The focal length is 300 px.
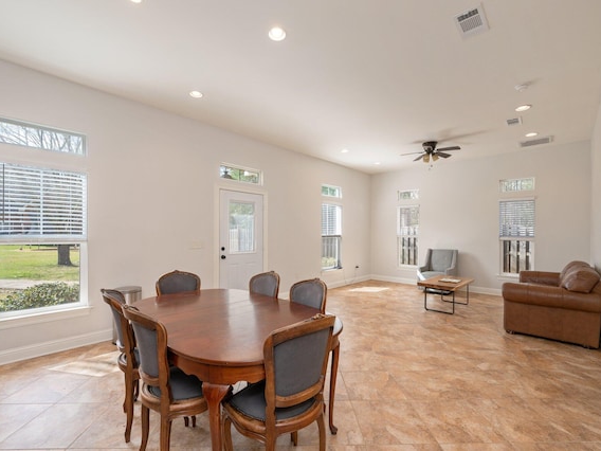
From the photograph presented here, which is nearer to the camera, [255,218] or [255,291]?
[255,291]

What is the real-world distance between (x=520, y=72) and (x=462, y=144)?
2.68m

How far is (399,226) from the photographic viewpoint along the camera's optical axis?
789cm

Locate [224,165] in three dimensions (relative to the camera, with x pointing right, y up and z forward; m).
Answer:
(-1.25, 0.98, 4.90)

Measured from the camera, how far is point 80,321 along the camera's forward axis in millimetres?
3409

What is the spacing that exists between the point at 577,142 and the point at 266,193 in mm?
5766

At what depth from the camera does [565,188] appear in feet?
18.8

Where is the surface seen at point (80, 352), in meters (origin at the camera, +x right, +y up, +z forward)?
(-2.42, -1.39, 3.25)

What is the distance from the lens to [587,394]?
2.53m

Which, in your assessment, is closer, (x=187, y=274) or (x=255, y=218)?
(x=187, y=274)

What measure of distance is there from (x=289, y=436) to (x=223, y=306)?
991 mm

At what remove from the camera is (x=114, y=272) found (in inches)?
143

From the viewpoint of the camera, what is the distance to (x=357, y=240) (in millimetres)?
7895

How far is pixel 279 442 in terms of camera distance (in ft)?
6.33

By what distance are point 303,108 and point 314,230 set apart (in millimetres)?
3106

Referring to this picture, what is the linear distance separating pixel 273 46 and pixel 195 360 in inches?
101

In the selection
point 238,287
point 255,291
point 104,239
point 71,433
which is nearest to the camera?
point 71,433

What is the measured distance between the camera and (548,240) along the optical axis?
5856mm

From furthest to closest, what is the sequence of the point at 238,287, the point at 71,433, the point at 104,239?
the point at 238,287 > the point at 104,239 > the point at 71,433

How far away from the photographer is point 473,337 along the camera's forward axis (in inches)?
153

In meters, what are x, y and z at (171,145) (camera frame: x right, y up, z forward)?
(-1.82, 1.13, 4.20)

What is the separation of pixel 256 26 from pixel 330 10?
1.99 feet

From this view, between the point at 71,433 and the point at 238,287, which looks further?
the point at 238,287
